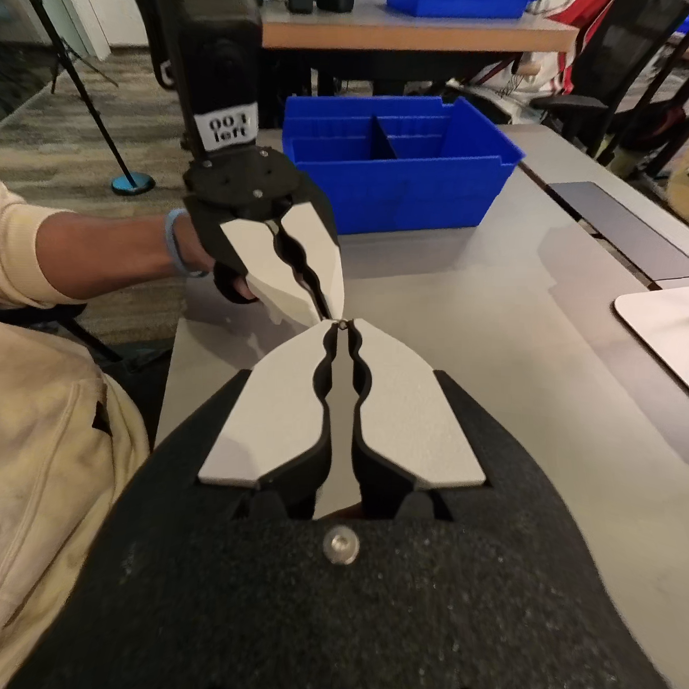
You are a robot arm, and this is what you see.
**Which of these is closer to the viewer: point (239,673) or point (304,226)?**
point (239,673)

**distance from camera to point (106,324) in centimeters? Number only.**
118.8

**Tell me the distance from the viewpoint to point (619,2). Give it in centimeters. Number only.**
105.4

**Check which of point (643,421) and point (72,162) is farther from the camera.**
point (72,162)

**depth of point (199,118)
Give it in centimeters. Number only.**
17.3

